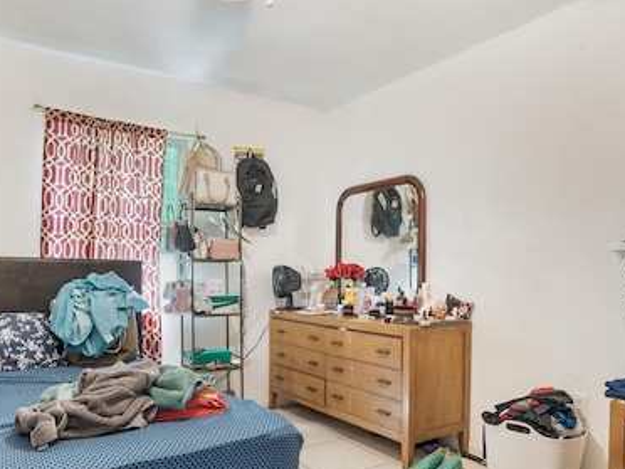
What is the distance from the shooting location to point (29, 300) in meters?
2.84

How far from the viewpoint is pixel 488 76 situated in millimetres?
2898

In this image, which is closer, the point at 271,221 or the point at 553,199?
the point at 553,199

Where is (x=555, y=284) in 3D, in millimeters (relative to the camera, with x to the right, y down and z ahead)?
(1289, 276, 2445)

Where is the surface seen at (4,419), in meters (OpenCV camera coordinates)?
(-1.11, 0.67, 1.61)

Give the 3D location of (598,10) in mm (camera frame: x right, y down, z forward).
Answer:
(1415, -1090, 2397)

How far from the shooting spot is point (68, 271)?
117 inches

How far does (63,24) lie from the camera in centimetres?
277

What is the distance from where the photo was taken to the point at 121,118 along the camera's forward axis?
3.38 m

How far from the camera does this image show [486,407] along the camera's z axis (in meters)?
2.73

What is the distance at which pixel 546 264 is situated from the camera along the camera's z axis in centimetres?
249

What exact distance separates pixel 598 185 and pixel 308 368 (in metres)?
2.14

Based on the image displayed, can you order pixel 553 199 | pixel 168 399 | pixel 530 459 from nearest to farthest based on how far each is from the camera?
pixel 168 399 → pixel 530 459 → pixel 553 199

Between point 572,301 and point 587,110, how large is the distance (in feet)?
3.18

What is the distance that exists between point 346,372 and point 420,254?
37.6 inches

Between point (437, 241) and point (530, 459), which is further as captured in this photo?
point (437, 241)

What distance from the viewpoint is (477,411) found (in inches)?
109

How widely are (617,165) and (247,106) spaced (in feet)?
8.82

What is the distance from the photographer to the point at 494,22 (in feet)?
8.91

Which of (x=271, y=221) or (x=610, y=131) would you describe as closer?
(x=610, y=131)

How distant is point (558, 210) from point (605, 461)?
1.27 m

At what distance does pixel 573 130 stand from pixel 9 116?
3335 millimetres

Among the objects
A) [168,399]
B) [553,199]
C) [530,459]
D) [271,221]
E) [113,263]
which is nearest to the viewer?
[168,399]
